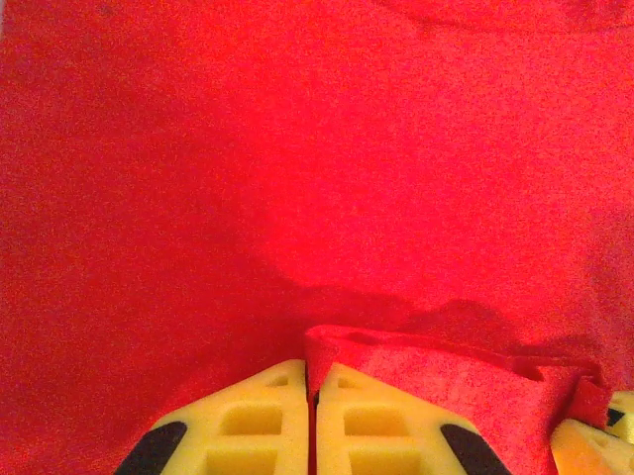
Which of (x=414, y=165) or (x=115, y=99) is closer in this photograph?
(x=115, y=99)

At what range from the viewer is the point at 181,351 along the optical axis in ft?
0.336

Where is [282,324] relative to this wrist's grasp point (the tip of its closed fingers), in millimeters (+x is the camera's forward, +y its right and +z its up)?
(19, -9, 10)

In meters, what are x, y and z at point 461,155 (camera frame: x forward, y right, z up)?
(0.130, 0.050, 0.028)

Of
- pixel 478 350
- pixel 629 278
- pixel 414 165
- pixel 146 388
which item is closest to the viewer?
pixel 146 388

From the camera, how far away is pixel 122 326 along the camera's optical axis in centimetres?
9.6

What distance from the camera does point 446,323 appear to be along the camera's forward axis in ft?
0.458

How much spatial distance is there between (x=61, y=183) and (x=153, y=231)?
0.022 meters

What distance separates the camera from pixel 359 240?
4.72 inches

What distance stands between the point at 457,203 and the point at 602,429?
0.110 m

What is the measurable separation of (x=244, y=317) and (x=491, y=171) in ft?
0.321

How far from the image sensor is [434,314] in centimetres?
13.7

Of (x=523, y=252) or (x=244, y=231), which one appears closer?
(x=244, y=231)

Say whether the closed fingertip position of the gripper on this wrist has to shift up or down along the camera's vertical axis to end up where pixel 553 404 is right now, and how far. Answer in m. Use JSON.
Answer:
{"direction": "down", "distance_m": 0.035}

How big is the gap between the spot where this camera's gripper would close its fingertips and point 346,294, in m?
0.034

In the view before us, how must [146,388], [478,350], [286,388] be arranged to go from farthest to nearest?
[478,350], [146,388], [286,388]

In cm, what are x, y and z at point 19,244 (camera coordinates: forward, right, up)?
(8.7, -6.6, -0.1)

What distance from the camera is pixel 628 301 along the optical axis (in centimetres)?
18.0

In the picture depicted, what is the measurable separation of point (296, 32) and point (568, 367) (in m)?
0.172

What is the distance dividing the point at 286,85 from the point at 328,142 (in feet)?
0.063

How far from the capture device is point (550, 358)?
0.163 metres

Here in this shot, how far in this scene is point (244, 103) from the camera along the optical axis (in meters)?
0.102

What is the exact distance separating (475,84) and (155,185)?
0.106 metres

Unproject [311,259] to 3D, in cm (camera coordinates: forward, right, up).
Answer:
(11.4, 0.0, -0.6)

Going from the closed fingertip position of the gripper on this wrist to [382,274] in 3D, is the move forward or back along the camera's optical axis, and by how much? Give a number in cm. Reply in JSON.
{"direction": "forward", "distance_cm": 3.1}

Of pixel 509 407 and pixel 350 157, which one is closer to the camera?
pixel 350 157

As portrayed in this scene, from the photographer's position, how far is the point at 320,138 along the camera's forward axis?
0.111m
